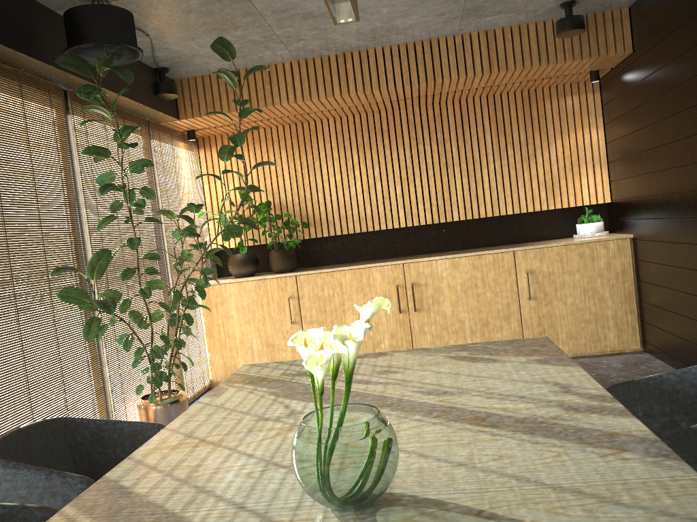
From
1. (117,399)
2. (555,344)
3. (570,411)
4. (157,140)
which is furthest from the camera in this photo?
(157,140)

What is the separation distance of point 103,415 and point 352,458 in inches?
154

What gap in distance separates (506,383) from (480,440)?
2.20 ft

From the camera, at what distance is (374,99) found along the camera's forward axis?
6575 millimetres

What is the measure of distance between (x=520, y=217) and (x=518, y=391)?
521 cm

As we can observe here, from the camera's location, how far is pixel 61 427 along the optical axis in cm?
297

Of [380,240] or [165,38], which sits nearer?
[165,38]

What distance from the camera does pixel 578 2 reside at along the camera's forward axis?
5516 mm

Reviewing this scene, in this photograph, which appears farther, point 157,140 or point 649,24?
point 157,140

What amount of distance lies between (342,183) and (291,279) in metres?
1.49

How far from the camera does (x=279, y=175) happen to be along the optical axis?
7.50 m

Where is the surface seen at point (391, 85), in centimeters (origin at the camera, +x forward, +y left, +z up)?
(615, -43, 179)

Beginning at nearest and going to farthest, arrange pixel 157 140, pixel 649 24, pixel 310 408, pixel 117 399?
pixel 310 408
pixel 117 399
pixel 649 24
pixel 157 140

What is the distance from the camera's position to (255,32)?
5298 mm

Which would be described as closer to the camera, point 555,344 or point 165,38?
point 555,344

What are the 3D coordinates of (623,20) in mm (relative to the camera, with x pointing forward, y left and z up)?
(5842, -2665, 2335)

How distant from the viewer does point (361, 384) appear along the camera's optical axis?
289 centimetres

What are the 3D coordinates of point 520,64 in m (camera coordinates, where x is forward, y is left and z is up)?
(5.98, -1.70, 1.95)

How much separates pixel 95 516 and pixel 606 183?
668 centimetres

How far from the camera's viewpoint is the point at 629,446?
5.87 feet

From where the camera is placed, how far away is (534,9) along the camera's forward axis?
5.58 meters

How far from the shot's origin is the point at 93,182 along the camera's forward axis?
16.6 feet

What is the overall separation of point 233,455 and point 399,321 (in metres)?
4.80
